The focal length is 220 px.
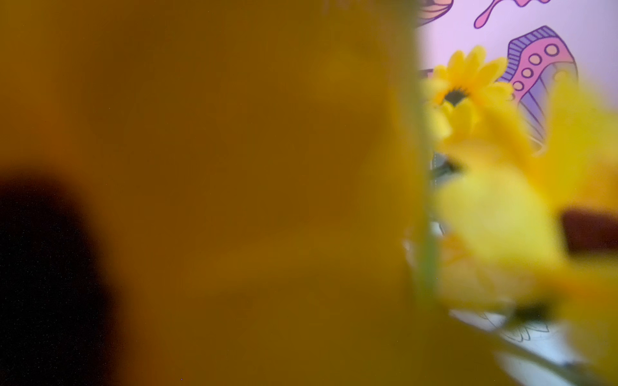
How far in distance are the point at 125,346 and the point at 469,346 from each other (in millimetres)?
66

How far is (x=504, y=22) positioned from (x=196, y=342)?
0.430m

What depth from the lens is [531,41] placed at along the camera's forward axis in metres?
0.270

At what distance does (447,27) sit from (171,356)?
0.418 meters

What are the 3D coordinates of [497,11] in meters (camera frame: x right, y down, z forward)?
(0.252, -0.210, 0.274)

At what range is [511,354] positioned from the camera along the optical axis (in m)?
0.047

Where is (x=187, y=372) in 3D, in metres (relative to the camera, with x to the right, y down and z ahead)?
(-0.018, 0.029, 0.036)

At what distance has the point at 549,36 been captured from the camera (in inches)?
10.33

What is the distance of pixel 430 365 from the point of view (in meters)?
0.043

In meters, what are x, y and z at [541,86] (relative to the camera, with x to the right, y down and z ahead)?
(0.315, -0.124, 0.279)

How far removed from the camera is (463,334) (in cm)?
4.6

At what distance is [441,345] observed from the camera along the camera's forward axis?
0.149 feet

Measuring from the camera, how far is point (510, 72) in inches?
11.39

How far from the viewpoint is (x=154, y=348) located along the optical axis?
1.44 inches

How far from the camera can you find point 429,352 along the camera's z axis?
4.4 centimetres
